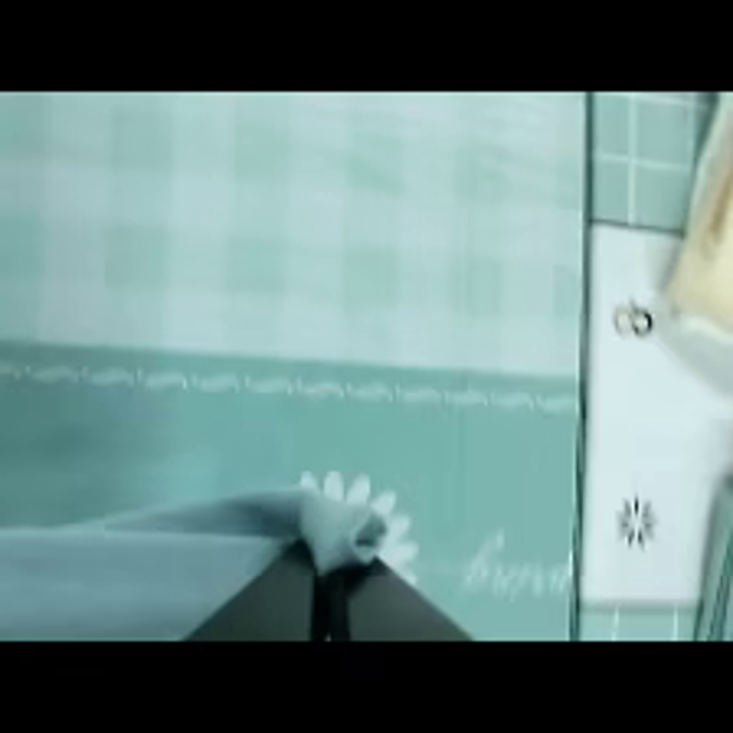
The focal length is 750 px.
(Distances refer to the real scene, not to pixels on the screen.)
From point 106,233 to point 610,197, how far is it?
38.6cm

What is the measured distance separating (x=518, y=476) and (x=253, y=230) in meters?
0.27

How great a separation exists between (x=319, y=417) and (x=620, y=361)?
0.798ft

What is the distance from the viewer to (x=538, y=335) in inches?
22.48

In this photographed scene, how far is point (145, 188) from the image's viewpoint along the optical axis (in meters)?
0.52

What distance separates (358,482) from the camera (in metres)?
0.54

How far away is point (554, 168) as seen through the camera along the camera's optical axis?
0.58 meters

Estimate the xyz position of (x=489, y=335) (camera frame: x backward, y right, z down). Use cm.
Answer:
(-56.3, 12.8, -5.4)

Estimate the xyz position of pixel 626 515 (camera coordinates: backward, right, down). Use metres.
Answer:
(-0.581, 0.238, 0.084)

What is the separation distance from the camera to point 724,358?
603 mm

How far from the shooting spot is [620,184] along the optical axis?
0.59 metres

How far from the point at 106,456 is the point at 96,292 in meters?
0.11

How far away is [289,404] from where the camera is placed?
53.0 centimetres

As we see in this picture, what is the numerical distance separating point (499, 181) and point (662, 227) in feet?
0.47

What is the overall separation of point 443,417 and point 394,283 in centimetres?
10.5

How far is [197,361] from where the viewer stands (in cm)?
52.1

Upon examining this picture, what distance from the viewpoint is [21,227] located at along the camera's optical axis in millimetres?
507

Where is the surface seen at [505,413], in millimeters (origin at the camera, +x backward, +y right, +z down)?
(-563, 141, 5)
